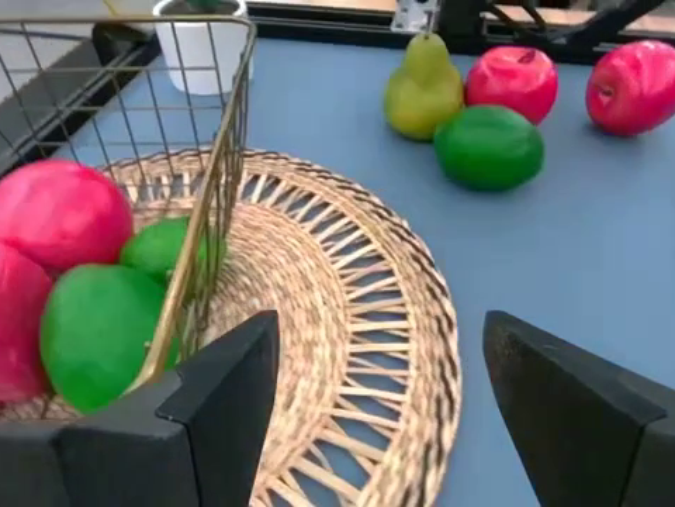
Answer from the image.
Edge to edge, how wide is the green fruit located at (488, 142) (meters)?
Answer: 0.083 meters
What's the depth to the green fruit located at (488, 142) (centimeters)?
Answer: 34.8 centimeters
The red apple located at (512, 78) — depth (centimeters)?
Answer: 39.2 centimeters
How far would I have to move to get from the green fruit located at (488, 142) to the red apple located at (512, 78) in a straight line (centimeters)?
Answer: 8.8 centimeters
